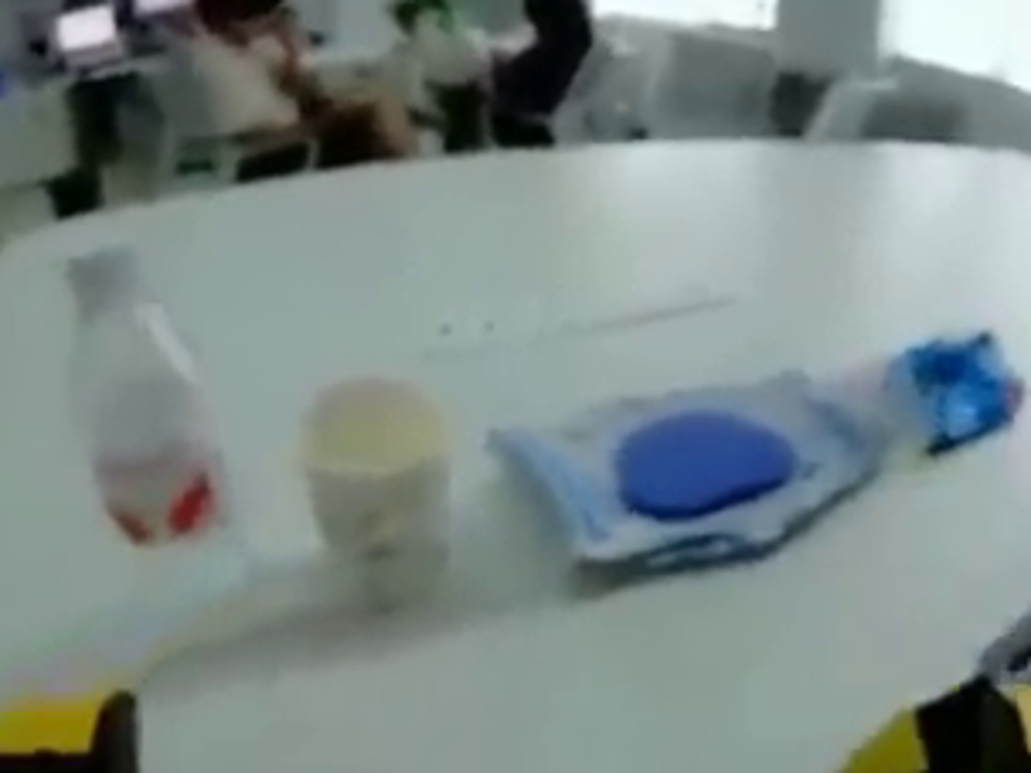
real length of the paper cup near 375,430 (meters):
0.100
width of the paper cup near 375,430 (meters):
0.055
